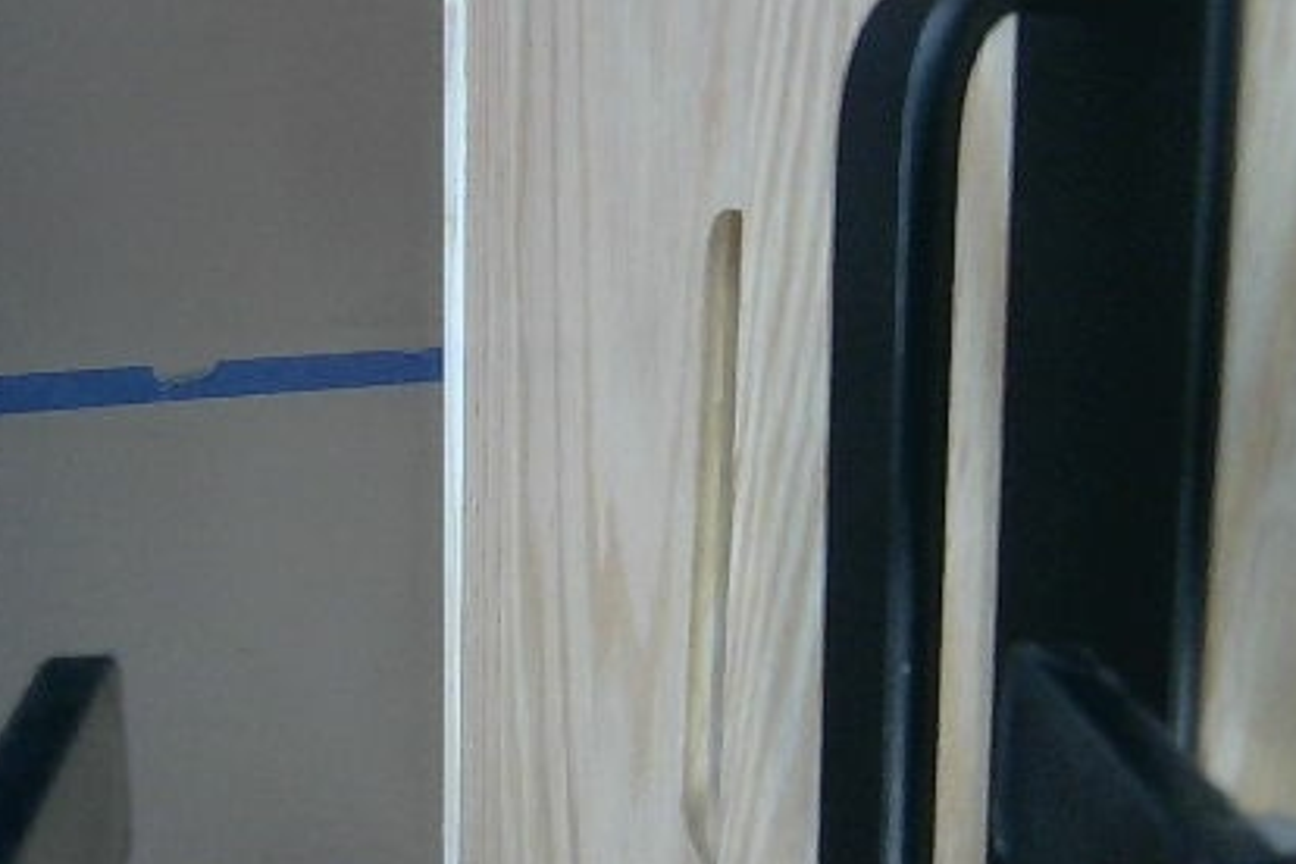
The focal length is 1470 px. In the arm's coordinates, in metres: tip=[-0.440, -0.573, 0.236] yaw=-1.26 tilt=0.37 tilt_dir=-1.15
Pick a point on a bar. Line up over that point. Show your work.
Bar: pixel (881, 540)
Where the gripper would land: (193, 353)
Gap right in the image ≈ 0.029 m
Gap up in the image ≈ 0.019 m, ignoring height (the point only appears below the landing spot because of the viewpoint)
Image right, in the arm's axes = (cos(yaw), sin(yaw)) = (cos(-1.26), sin(-1.26)) = (0.306, -0.952)
Image up, in the arm's axes = (-sin(yaw), cos(yaw)) = (0.952, 0.306)
Move = gap right × image right + gap up × image up = 0.029 × (0.306, -0.952) + 0.019 × (0.952, 0.306) = (0.027, -0.022) m
Target = tip + move = (-0.440, -0.573) + (0.027, -0.022) = (-0.413, -0.595) m
Length of the move = √(0.027² + (-0.022)²) = 0.035 m
Lined up to begin with (within 0.02 m)? 0.035 ≥ 0.02, so no
